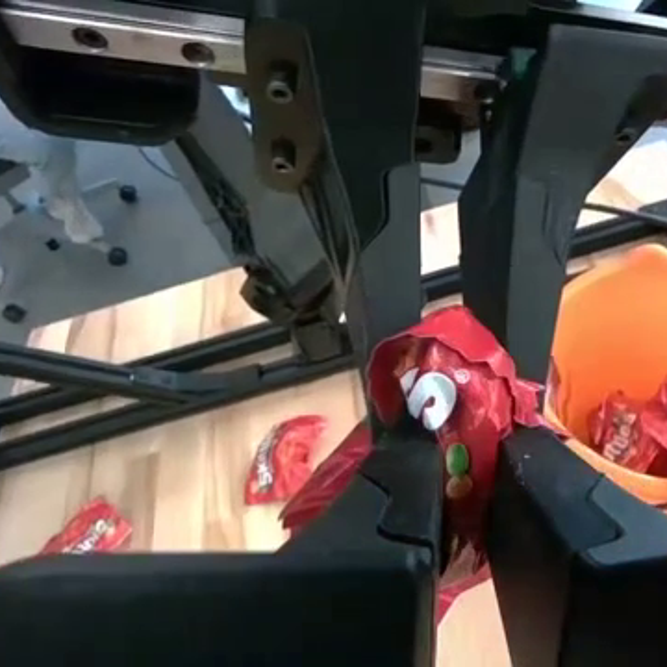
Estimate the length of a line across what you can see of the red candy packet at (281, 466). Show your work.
Physical size ≈ 7.3 cm
Edge pixels: (271, 500), (297, 417)
Apparent size = √((297 - 271)² + (500 - 417)²) = 87 px
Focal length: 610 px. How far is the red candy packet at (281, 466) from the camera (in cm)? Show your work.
Distance = focal length × physical size / apparent size = 610 × 7.3 / 87 = 51.2 cm
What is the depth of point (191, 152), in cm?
41.5
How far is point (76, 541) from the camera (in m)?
0.502
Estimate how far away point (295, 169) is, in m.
0.133
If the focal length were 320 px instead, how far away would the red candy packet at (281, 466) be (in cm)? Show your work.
Distance = focal length × physical size / apparent size = 320 × 7.3 / 87 = 26.9 cm
